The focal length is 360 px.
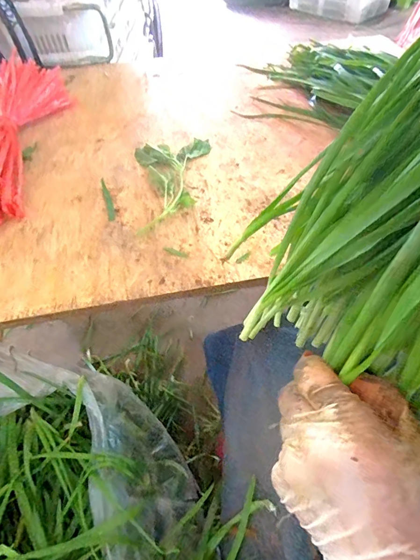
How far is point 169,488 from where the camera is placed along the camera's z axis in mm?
398

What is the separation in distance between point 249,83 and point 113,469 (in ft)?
2.051

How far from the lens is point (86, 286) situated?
35.4 cm

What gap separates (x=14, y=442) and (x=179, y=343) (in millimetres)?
504

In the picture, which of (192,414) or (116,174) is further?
(192,414)

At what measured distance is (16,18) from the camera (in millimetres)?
641

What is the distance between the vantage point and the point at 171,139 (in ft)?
1.717

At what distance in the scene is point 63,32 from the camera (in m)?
0.704

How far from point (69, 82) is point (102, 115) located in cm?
15.6

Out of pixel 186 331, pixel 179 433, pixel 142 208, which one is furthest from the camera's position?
pixel 186 331

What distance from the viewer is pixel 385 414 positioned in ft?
0.577

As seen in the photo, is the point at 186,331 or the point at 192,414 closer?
the point at 192,414

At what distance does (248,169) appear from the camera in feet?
1.565

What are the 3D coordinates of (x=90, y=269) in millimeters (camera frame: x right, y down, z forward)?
(-124, -11, 371)

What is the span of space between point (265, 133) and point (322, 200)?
13.92 inches

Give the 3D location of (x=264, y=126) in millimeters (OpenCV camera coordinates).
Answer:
(84, -236, 550)

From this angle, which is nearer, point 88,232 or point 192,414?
point 88,232

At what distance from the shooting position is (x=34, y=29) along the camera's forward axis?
69.3cm

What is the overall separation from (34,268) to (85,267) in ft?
0.175

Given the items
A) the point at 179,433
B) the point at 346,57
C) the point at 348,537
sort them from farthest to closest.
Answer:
the point at 179,433
the point at 346,57
the point at 348,537

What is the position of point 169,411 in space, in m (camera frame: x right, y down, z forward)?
(-0.085, 0.275, 0.750)

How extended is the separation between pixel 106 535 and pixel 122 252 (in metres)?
0.264

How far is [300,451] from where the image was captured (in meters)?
0.168
